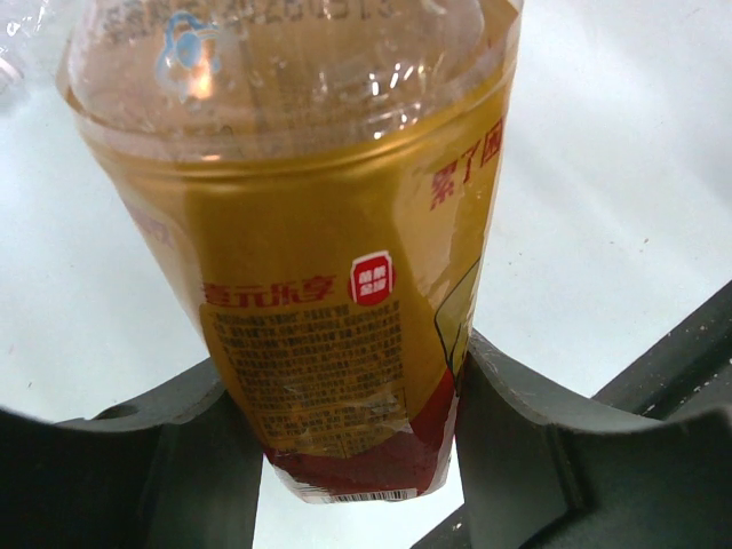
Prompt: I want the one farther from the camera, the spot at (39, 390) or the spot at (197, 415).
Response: The spot at (39, 390).

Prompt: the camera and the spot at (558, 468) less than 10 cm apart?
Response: Yes.

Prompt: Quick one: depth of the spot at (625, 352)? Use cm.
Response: Roughly 29.5 cm.

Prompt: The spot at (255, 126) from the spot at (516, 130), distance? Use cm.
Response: Roughly 32.3 cm.

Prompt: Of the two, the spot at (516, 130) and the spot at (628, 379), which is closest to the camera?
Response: The spot at (628, 379).

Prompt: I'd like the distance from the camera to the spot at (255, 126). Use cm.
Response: Roughly 5.3 cm.

